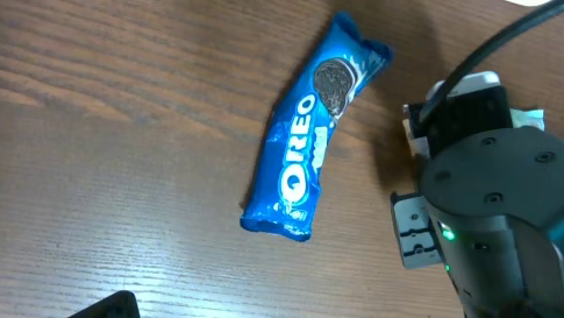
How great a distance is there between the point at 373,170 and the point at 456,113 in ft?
0.433

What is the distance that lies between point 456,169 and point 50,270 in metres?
0.298

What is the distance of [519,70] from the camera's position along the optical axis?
14.61 inches

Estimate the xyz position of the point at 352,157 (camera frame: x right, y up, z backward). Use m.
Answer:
(0.065, 0.001, -0.341)

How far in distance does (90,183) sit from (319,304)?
217mm

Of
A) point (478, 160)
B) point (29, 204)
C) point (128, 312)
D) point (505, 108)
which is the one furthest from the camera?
point (29, 204)

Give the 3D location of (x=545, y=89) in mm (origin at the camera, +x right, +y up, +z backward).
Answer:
(281, 75, -379)

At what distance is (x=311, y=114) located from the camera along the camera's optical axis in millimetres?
294

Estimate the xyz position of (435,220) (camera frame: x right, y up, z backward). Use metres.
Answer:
(0.064, -0.026, -0.151)

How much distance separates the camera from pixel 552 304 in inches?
4.86

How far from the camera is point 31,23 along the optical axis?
291 mm

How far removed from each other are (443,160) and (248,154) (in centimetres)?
18.7

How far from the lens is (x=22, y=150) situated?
0.957 feet

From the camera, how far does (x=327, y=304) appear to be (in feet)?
1.118

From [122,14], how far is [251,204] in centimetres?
17.4

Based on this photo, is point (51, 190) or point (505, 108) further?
point (51, 190)

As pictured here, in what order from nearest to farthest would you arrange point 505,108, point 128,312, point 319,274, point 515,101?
1. point 128,312
2. point 505,108
3. point 319,274
4. point 515,101

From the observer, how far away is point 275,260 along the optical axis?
1.083ft

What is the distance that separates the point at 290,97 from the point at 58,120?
0.569 ft

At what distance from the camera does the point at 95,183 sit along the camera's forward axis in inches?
11.88

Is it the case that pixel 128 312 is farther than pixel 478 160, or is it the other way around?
pixel 478 160

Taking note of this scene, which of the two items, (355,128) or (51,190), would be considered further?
(355,128)

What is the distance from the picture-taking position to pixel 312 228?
0.336 meters
